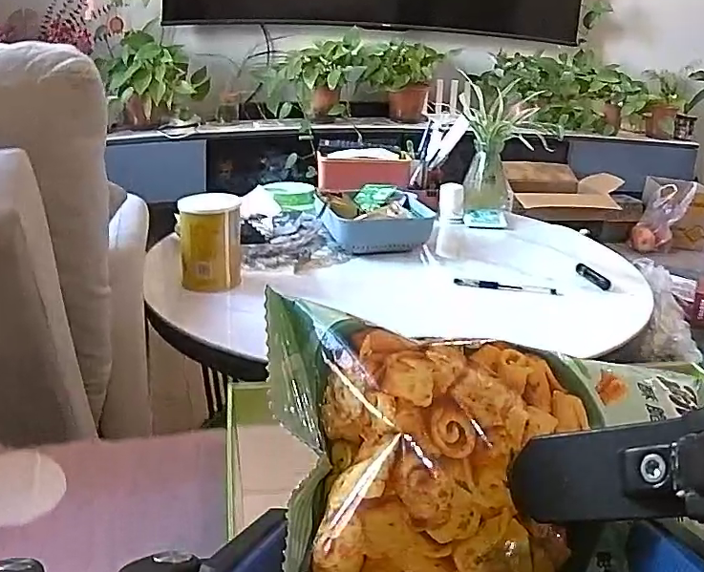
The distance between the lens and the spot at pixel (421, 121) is 95.4 in.
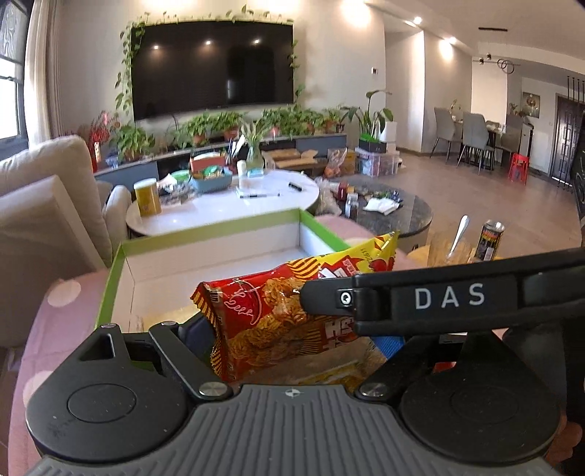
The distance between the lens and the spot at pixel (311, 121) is 99.0 in.
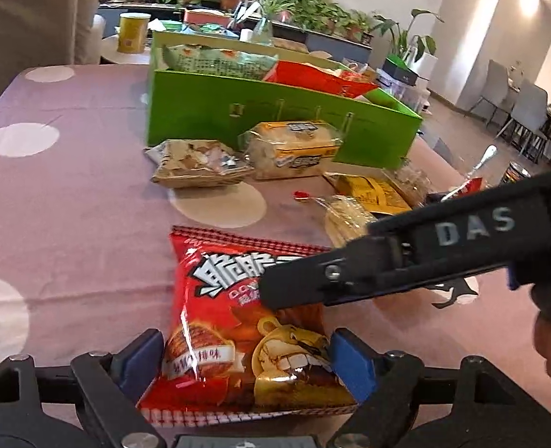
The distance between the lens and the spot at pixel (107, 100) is 13.6 in.
